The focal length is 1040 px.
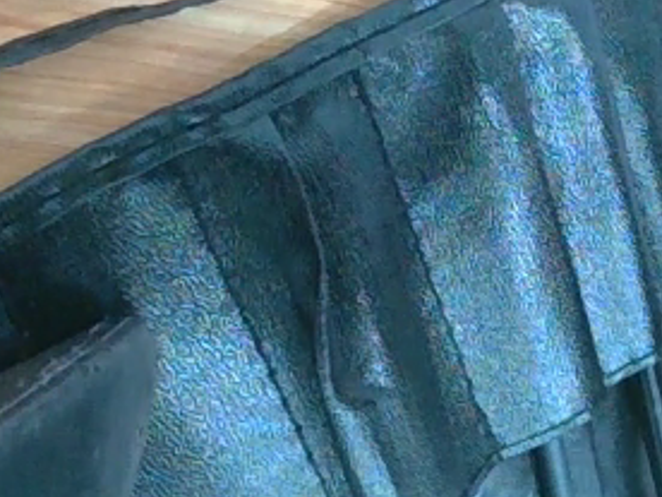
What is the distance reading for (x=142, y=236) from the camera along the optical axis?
14.7cm

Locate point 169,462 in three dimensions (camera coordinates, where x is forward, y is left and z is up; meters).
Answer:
(0.158, 0.024, -0.032)

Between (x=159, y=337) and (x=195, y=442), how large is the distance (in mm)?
19

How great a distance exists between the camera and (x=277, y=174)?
0.157 m

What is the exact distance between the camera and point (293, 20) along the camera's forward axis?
0.510 feet

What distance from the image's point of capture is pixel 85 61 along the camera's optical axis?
0.463 ft

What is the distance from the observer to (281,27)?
6.09 inches

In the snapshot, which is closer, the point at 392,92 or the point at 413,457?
the point at 392,92

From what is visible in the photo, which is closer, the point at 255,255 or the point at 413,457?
the point at 255,255

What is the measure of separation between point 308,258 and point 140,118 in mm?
34

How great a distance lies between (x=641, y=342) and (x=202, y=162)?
4.04 inches

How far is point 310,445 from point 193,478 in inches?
0.83

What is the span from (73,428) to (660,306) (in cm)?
12.7

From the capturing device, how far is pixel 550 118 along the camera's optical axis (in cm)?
17.8

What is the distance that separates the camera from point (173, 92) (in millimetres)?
149

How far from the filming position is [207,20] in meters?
0.148

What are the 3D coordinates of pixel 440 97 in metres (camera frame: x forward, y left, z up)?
(0.166, -0.018, 0.024)

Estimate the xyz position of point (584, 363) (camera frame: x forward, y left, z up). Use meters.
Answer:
(0.196, -0.049, -0.022)

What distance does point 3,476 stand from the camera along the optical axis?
4.18 inches

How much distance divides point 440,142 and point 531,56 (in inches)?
0.88
